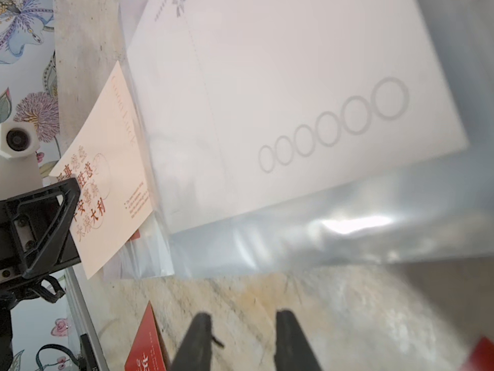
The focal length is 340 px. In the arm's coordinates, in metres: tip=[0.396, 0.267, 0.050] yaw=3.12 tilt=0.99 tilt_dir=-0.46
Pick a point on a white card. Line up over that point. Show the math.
White card: pixel (291, 88)
Going straight down, the gripper lands at: (330, 295)
Error right in the image ~ -0.002 m
Error up in the image ~ 0.065 m
Image right, in the arm's axes = (cos(yaw), sin(yaw)) = (cos(3.12), sin(3.12)) = (-1.000, 0.022)
Image up, in the arm's axes = (-sin(yaw), cos(yaw)) = (-0.022, -1.000)
Move = error right * image right + error up * image up = -0.002 * (-1.000, 0.022) + 0.065 * (-0.022, -1.000) = (0.001, -0.065) m
New position = tip + move = (0.396, 0.267) + (0.001, -0.065) = (0.397, 0.202) m
Length of the move = sqrt(0.001**2 + (-0.065)**2) = 0.065 m
Lined up already (within 0.02 m)? 0.065 >= 0.02, so no
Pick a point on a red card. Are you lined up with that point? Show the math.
Red card: pixel (143, 365)
Going straight down, the gripper lands at: (330, 295)
Error right in the image ~ -0.208 m
Error up in the image ~ -0.155 m
Image right, in the arm's axes = (cos(yaw), sin(yaw)) = (cos(3.12), sin(3.12)) = (-1.000, 0.022)
Image up, in the arm's axes = (-sin(yaw), cos(yaw)) = (-0.022, -1.000)
Move = error right * image right + error up * image up = -0.208 * (-1.000, 0.022) + (-0.155) * (-0.022, -1.000) = (0.211, 0.150) m
New position = tip + move = (0.396, 0.267) + (0.211, 0.150) = (0.607, 0.417) m
Length of the move = sqrt(0.211**2 + 0.150**2) = 0.259 m
Lined up (within 0.02 m)? 0.259 >= 0.02, so no
